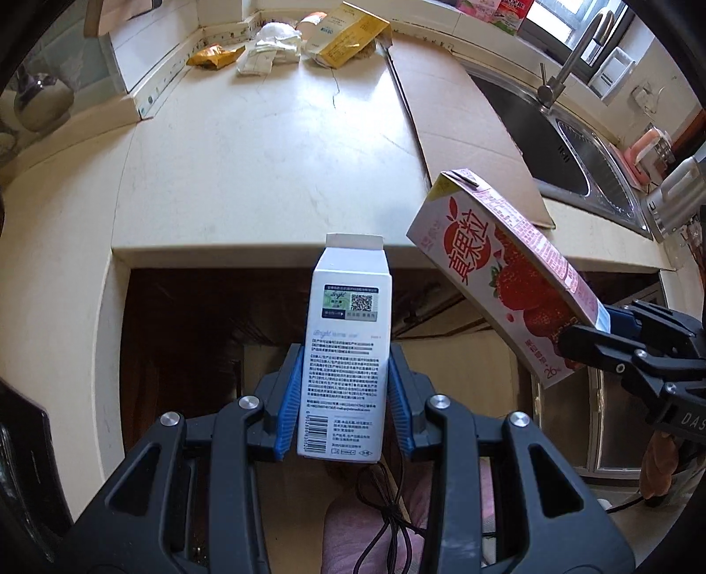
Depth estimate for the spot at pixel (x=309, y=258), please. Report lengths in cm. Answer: 19.3cm
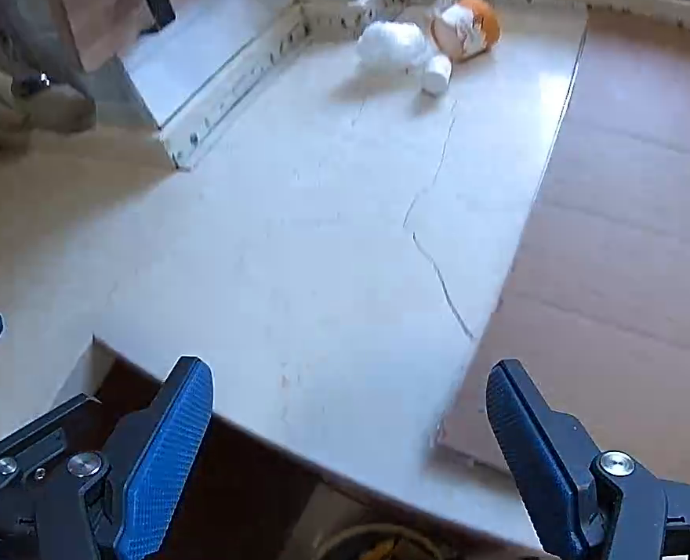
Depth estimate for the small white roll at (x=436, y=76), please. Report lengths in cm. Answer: 44.7cm
